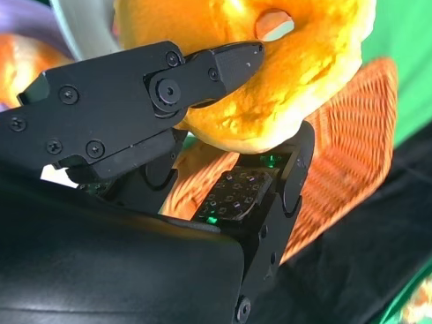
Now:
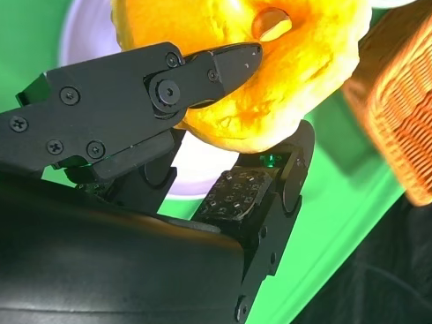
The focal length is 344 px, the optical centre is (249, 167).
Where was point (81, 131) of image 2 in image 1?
on the gripper
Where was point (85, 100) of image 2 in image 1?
on the gripper
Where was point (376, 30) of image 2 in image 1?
hidden
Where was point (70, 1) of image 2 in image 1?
out of view
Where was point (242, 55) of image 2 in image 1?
moved
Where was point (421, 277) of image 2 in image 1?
out of view
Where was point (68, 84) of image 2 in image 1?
on the gripper
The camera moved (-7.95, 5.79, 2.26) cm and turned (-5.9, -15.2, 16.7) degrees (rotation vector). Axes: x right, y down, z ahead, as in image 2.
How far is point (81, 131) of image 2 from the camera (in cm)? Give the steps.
In image 1: it moves with the camera, so can't triangulate
Depth ~ 8.8 cm
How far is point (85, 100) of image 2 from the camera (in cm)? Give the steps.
In image 1: it moves with the camera, so can't triangulate
Depth ~ 8.8 cm
